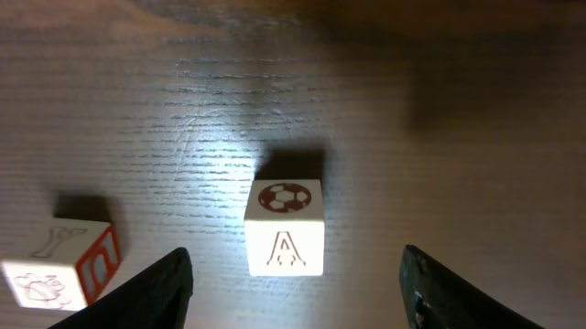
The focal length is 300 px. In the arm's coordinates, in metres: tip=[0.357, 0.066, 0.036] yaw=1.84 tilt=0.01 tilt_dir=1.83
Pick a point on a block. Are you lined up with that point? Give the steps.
Block: at (284, 216)
Spot straight below the gripper: (289, 235)
Offset right in the image ~ -0.002 m
Offset up in the image ~ 0.007 m
Image right, in the arm's axes = (cos(yaw), sin(yaw)) = (cos(1.84), sin(1.84)) = (-0.266, 0.964)
Image up, in the arm's axes = (-sin(yaw), cos(yaw)) = (-0.964, -0.266)
Move = offset right * image right + offset up * image up = -0.002 * (-0.266, 0.964) + 0.007 * (-0.964, -0.266) = (-0.006, -0.004) m
New position = tip + move = (0.357, 0.066) + (-0.006, -0.004) = (0.351, 0.062) m
Distance to move = sqrt((-0.006)**2 + (-0.004)**2) = 0.007 m
Lined up (within 0.02 m)? 0.007 < 0.02, so yes
